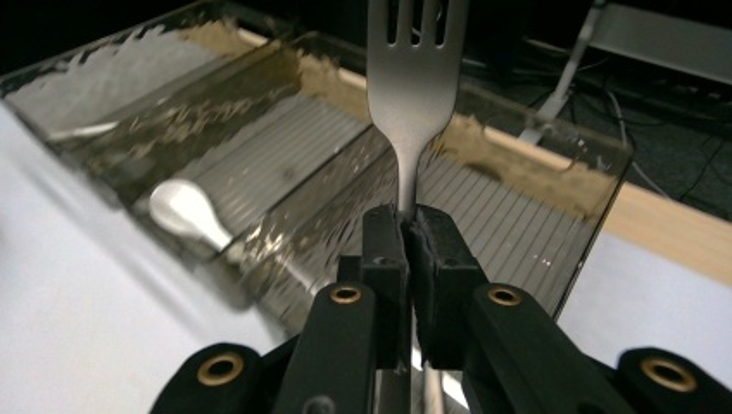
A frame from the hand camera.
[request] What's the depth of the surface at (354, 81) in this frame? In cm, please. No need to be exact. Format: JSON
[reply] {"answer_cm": 40}
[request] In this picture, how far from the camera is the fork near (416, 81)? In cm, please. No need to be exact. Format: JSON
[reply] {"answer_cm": 10}
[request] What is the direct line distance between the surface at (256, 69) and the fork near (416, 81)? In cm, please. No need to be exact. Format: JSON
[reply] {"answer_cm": 34}
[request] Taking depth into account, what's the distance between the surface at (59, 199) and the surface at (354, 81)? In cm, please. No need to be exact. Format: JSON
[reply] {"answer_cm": 32}
